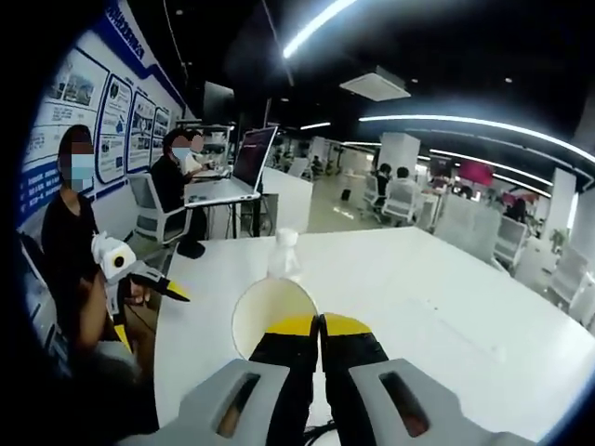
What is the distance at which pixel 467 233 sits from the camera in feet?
3.59

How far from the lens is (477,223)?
3.469ft

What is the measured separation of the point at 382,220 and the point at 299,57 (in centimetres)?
324.0

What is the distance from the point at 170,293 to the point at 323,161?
5490 millimetres

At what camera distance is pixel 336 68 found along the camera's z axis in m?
2.60

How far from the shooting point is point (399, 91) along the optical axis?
2617 millimetres

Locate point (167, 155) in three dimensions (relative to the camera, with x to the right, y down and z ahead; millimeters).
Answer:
(-1251, -588, 1217)

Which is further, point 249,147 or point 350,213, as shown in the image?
point 350,213

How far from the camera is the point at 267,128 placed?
2.152 feet

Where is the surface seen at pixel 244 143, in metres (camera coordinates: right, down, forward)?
(-0.336, -0.382, 0.813)

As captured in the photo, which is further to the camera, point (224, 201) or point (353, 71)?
point (353, 71)

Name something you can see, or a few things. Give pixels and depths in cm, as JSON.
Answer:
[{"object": "laptop", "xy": [250, 161], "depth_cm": 71.4}, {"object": "bottle", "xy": [283, 255], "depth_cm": 29.6}]

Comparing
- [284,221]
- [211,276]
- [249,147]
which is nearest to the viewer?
[211,276]

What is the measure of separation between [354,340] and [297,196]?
2.11 m

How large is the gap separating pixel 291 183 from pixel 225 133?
334.9 cm

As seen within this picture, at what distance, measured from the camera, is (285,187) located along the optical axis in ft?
6.73

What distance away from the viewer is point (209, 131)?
388.6 cm

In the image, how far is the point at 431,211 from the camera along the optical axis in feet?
11.08
